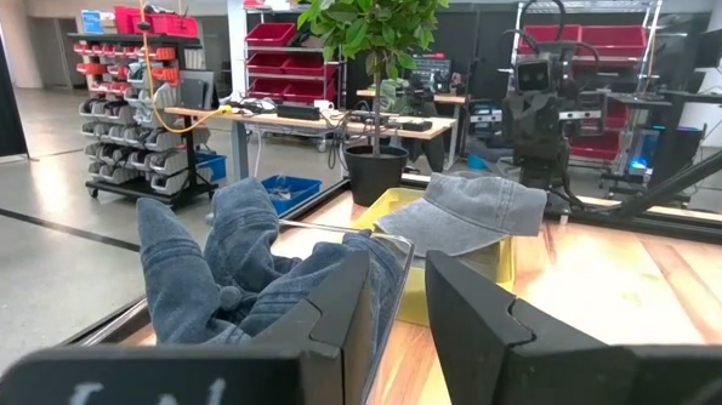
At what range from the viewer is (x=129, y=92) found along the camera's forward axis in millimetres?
3102

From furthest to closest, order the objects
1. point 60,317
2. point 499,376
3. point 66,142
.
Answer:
1. point 66,142
2. point 60,317
3. point 499,376

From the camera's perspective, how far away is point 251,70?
5850 mm

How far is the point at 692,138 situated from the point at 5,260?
5.364 meters

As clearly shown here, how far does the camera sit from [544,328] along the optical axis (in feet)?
0.210

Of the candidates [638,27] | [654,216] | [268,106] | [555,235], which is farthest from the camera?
[638,27]

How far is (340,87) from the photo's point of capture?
5147mm

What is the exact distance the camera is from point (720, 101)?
337.5cm

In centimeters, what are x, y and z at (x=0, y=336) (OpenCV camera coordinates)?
(-167.5, 62.3, 182.1)

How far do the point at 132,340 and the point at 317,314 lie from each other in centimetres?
37.5

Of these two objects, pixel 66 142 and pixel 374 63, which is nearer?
pixel 374 63

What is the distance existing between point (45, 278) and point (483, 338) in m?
2.962

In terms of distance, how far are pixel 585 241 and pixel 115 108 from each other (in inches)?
142.60

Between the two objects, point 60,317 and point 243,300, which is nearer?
point 243,300

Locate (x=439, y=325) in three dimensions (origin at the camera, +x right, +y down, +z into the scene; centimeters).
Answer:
(1.9, 2.9, 9.2)

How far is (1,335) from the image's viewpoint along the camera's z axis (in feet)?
6.003

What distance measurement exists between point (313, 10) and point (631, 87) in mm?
4440

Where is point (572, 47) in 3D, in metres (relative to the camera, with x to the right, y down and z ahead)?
(0.321, -0.235, 0.591)

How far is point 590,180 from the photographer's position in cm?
411.0

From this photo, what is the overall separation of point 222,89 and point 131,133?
33.03 inches

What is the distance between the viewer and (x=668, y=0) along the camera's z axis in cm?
395.0

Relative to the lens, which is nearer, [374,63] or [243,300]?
[243,300]

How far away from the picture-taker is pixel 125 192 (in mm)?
3345
